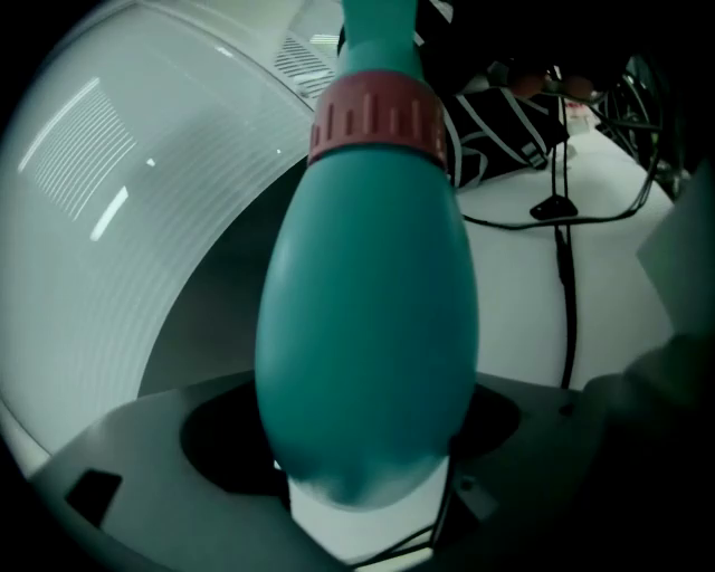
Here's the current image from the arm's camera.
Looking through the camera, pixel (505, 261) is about 16.3 cm away.
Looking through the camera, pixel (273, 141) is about 30.1 cm away.
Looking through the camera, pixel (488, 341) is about 13.4 cm away.
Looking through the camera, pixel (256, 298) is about 26.5 cm away.
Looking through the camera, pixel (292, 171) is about 29.0 cm away.
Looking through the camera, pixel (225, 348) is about 23.0 cm away.
